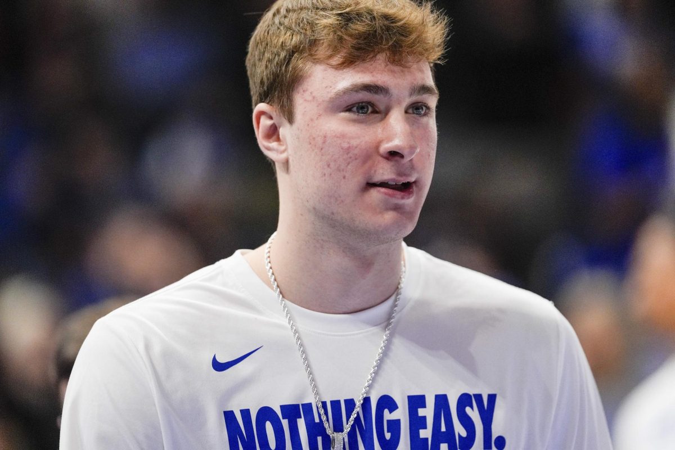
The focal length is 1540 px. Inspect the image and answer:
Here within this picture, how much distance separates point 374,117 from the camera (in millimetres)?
3918

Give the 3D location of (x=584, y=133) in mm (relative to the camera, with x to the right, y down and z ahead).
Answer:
(1530, -569, 9523)

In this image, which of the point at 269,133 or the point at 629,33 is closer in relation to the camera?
the point at 269,133

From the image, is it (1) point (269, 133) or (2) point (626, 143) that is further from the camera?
(2) point (626, 143)

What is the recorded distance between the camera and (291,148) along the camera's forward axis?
13.5 feet

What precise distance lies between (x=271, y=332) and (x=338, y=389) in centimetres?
24

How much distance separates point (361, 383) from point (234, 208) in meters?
5.07

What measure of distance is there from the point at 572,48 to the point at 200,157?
247 cm

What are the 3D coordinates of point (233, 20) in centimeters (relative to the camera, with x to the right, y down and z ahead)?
(-64, -125, 940)

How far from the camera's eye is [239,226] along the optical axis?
892cm

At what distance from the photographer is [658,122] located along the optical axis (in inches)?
366

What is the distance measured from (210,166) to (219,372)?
5228mm

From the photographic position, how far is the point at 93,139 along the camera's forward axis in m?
8.84

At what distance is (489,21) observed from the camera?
9477 millimetres

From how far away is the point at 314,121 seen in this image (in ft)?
13.0

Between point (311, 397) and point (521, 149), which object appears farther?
point (521, 149)

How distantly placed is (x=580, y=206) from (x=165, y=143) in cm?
252

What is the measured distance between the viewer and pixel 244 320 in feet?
13.3

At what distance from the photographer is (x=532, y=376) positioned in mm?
4148

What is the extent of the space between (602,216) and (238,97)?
7.55 ft

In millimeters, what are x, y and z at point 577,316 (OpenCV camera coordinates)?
(1338, 508, 8562)
